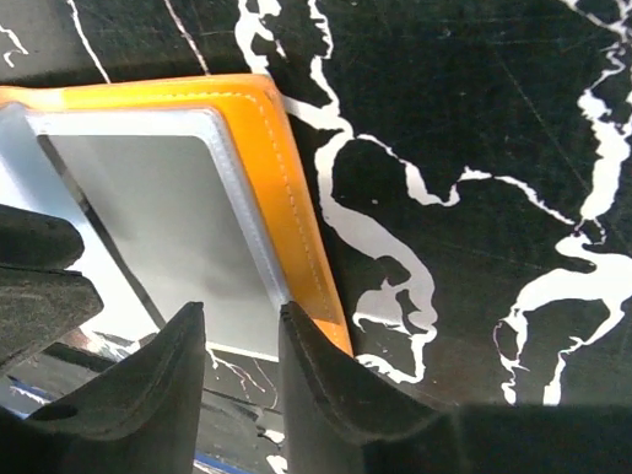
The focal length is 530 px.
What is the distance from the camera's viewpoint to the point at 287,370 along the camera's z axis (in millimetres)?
114

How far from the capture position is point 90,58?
121 mm

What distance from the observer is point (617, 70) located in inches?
3.36

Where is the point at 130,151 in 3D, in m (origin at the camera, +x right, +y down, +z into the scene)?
(-0.044, -0.020, 0.123)

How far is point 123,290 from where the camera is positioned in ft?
0.57

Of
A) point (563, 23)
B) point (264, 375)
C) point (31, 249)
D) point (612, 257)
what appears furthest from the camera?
point (264, 375)

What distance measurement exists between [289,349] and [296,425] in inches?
0.76

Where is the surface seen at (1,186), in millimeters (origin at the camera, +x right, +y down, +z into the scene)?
(-96, -16, 151)

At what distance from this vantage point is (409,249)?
127 millimetres

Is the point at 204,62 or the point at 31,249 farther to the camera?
the point at 31,249

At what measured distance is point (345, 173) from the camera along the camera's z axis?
118 millimetres

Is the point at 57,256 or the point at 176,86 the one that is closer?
the point at 176,86

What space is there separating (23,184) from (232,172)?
0.242 feet

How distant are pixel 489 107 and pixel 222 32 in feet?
0.17

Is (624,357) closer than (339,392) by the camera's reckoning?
No

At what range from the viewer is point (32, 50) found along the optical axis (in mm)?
126

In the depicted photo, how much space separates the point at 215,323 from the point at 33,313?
0.06m

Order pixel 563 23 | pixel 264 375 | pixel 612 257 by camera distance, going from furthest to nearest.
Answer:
1. pixel 264 375
2. pixel 612 257
3. pixel 563 23

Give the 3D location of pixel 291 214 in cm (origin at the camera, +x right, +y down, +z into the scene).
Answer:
(-0.6, -0.5, 12.2)

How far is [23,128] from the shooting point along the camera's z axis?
133 millimetres

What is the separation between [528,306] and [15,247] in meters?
0.13

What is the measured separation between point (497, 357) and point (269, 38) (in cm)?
9.6

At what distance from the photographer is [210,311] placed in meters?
0.16
